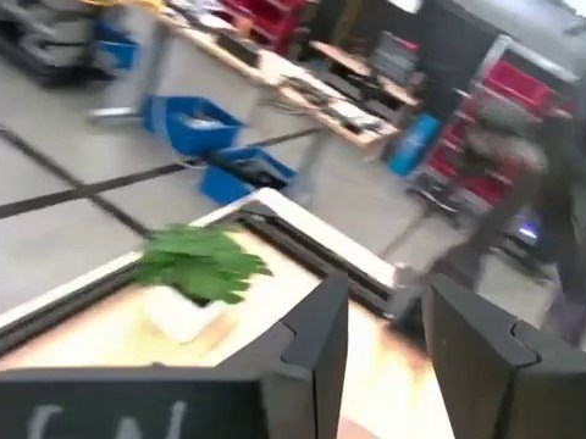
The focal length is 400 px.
The small potted plant at column 200, row 262 - right of the hand or not?

no

How far must I push the gripper forward so the fingertips line up with the small potted plant at column 200, row 262 in cm?

26.6 centimetres

